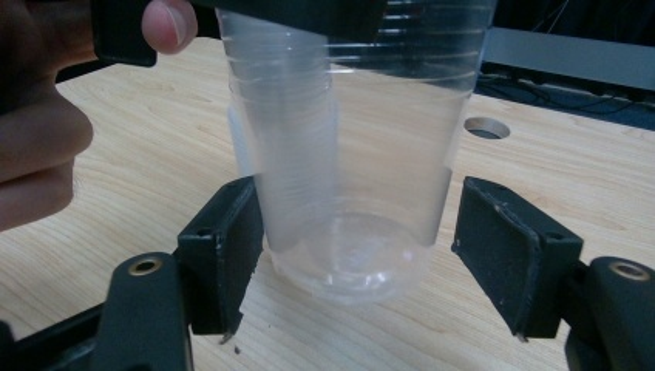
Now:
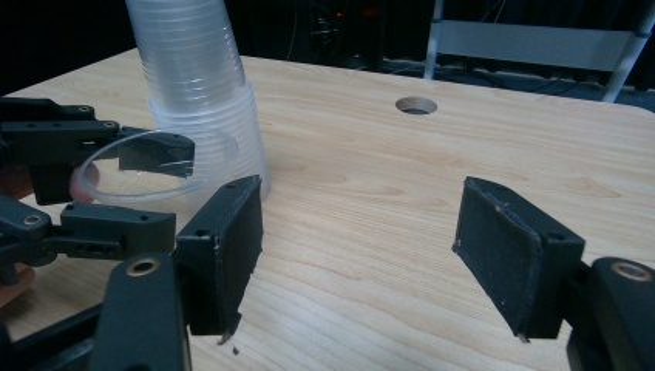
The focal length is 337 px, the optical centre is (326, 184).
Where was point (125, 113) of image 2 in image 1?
[180, 110]
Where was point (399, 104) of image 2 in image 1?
[467, 124]
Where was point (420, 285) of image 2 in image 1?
[512, 347]
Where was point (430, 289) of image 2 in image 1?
[523, 355]
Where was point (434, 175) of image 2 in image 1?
hidden
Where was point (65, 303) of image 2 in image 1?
hidden
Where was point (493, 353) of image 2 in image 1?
out of view
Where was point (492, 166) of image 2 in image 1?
[579, 208]
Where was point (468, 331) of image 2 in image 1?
out of view
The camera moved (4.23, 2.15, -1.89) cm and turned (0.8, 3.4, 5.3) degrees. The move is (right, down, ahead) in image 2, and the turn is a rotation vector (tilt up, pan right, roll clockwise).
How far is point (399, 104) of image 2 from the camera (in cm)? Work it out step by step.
Same point in image 1: (467, 124)
Lens distortion: small
Without the rotation = (467, 124) rotated by (-0.8, -3.4, -5.3) degrees = (438, 119)
Shift in x = 438 - 399 = 39 px
Pixels from centre = 438 - 326 = 112 px
Depth = (focal length * move right - pixels from centre * move ahead) / shift = (337 * 4.23 - 112 * (-1.89)) / 39 = (1425.51 - (-211.68)) / 39 = 1637.19 / 39 = 42.0 cm
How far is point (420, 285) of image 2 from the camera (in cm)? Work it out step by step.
Same point in image 1: (512, 347)
Lens distortion: small
Without the rotation = (512, 347) rotated by (-0.8, -3.4, -5.3) degrees = (502, 331)
Shift in x = 502 - 420 = 82 px
Pixels from centre = 502 - 326 = 176 px
Depth = (focal length * move right - pixels from centre * move ahead) / shift = (337 * 4.23 - 176 * (-1.89)) / 82 = (1425.51 - (-332.64)) / 82 = 1758.15 / 82 = 21.4 cm
